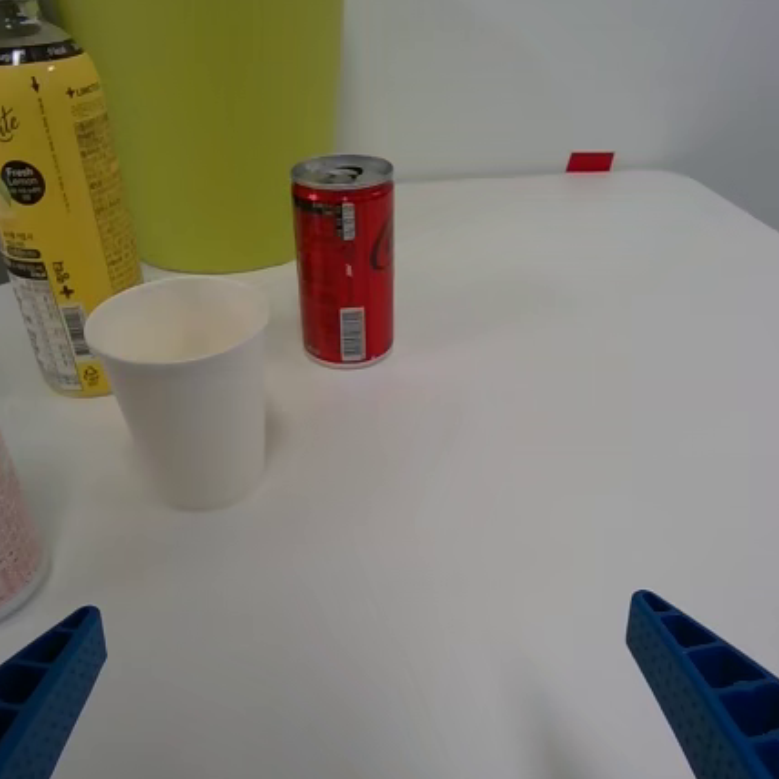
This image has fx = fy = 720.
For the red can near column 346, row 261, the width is 0.050 m.
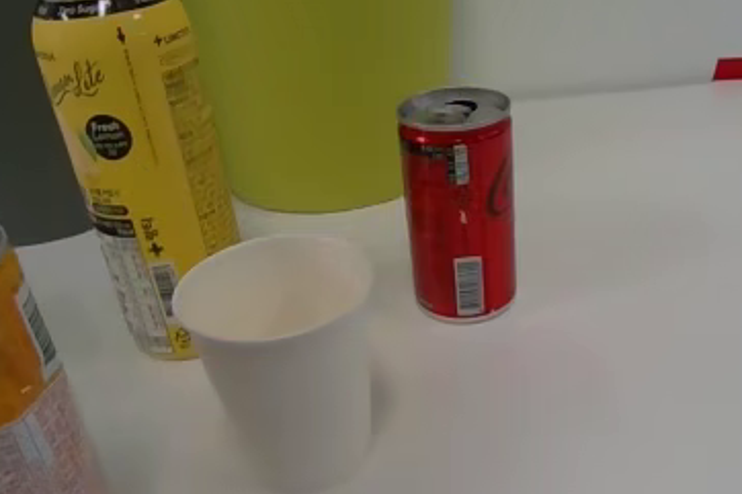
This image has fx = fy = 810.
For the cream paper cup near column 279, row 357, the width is 0.061 m.
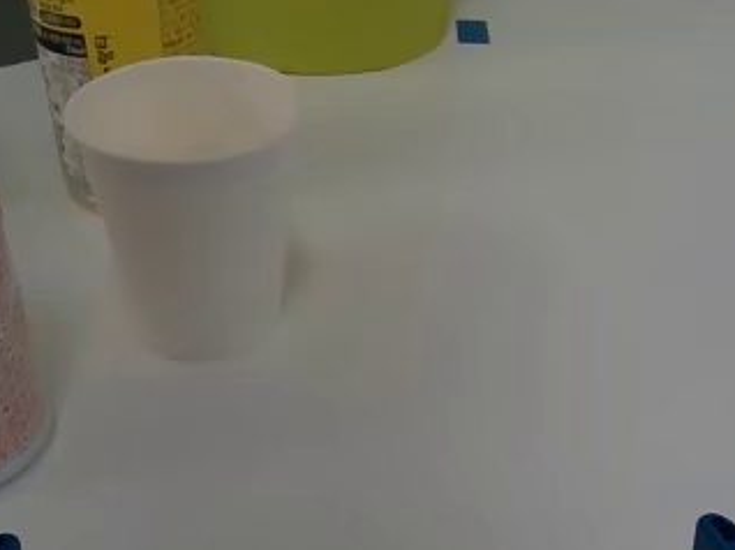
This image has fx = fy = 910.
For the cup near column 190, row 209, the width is 0.058 m.
